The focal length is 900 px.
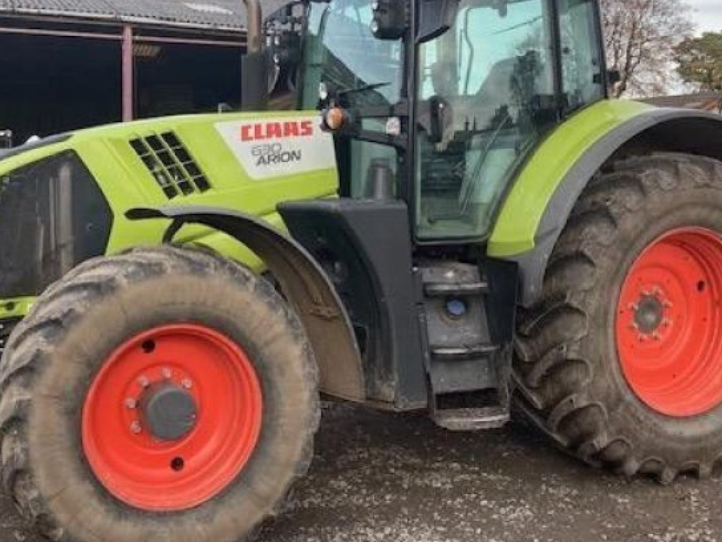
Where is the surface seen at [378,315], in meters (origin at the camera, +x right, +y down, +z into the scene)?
(0.07, 0.17, 3.54)

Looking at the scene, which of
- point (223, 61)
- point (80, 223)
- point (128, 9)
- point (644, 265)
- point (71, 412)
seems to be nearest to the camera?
point (71, 412)

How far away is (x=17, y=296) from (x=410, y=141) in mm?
1701

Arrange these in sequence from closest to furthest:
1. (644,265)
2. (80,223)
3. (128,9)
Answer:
(80,223), (644,265), (128,9)

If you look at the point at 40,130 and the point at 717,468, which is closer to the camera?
the point at 717,468

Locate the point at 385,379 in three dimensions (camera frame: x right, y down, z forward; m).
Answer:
(0.09, 0.42, 3.57)

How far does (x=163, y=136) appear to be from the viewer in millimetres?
3604

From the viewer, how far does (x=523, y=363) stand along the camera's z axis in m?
3.87

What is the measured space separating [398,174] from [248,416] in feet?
4.01

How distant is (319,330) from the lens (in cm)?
355

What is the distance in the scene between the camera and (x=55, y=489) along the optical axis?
286 centimetres

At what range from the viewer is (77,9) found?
1553 cm

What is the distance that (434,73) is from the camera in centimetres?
375

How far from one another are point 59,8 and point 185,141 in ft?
43.7

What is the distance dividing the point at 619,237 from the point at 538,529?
4.00 ft

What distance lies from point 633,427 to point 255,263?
1727 mm

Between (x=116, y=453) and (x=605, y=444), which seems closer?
(x=116, y=453)

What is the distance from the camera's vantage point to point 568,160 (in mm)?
3883

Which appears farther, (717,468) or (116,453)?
(717,468)

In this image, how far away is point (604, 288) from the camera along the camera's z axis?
379cm

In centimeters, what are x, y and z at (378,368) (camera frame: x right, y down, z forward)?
(7, 38, 359)

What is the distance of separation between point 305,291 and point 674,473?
1.83 metres

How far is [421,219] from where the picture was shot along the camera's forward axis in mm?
3832
